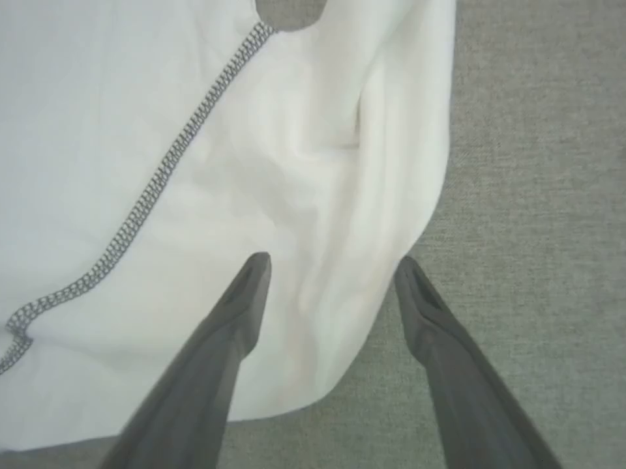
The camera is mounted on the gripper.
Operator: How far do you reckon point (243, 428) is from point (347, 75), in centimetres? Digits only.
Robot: 13.1
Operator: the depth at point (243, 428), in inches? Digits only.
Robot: 4.6
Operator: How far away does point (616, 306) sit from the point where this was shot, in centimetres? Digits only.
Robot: 10.0
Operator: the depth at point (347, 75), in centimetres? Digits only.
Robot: 11.2
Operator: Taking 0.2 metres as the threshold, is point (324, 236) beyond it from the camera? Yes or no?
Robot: no
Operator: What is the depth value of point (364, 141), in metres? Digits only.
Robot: 0.112
